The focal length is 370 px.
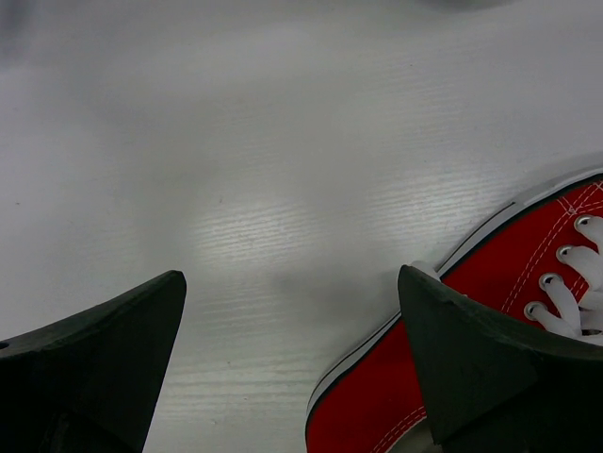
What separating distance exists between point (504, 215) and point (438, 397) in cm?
12.6

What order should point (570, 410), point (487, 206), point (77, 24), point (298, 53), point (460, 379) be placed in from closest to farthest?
point (570, 410) < point (460, 379) < point (487, 206) < point (298, 53) < point (77, 24)

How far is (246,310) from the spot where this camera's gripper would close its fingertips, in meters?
0.099

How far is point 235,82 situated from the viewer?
248 millimetres

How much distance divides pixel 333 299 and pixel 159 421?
141 millimetres

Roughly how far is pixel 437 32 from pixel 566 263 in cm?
15.5

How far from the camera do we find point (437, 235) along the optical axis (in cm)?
22.2

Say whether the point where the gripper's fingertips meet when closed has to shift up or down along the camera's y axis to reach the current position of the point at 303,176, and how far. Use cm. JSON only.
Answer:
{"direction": "up", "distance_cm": 5.3}

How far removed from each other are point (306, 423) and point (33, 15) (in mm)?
342

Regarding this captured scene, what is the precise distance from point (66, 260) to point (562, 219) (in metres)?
0.305

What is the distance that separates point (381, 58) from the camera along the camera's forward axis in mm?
234

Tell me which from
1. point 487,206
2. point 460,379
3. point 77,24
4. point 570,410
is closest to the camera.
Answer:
point 570,410

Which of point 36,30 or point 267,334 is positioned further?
point 36,30

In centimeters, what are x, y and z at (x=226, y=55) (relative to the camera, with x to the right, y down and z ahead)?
(-5.2, -11.7, 25.0)

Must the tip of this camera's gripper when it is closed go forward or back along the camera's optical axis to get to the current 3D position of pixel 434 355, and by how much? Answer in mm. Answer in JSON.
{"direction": "back", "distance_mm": 40}

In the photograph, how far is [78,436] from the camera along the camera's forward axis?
0.262 ft

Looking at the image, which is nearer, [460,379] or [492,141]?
[460,379]

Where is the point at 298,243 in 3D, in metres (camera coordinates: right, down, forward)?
(-0.003, 0.009, 0.235)

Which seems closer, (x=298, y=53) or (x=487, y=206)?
(x=487, y=206)

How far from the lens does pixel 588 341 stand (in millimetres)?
149

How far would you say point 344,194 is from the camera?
0.232m

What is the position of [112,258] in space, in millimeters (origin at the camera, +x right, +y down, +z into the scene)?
(-131, 20, 254)

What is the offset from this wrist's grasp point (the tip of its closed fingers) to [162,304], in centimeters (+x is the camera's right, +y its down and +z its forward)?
(-4.2, 0.6, -2.4)

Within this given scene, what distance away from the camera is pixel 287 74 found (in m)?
0.242

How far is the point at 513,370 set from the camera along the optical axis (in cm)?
6.8

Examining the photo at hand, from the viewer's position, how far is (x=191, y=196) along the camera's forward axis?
0.813ft

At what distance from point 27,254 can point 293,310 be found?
197mm
